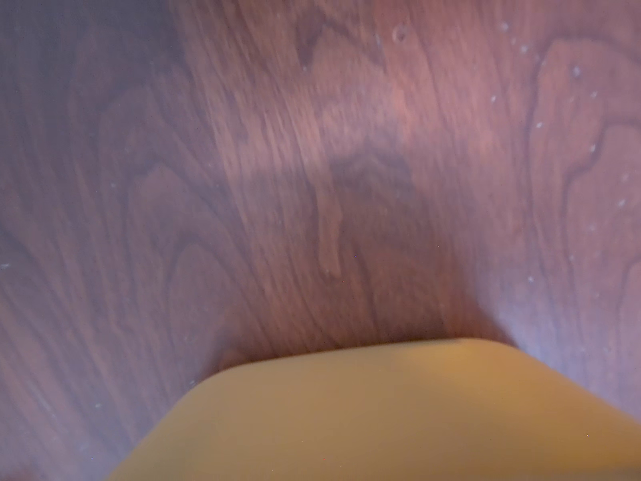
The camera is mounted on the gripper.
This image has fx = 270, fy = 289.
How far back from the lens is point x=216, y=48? Around 3.5 in
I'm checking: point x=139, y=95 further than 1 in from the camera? Yep
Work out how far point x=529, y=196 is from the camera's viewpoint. Around 3.5 in
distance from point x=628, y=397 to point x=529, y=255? Around 2.7 in
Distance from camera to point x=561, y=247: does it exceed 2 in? Yep
